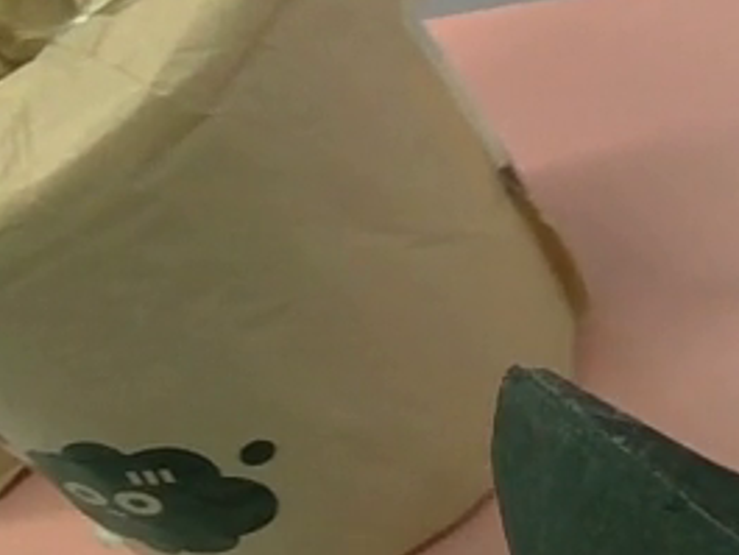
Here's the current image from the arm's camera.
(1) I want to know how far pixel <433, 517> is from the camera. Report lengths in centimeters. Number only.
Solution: 22.1
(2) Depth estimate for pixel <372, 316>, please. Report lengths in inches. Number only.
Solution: 7.5
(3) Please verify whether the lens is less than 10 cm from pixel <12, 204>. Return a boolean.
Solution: false
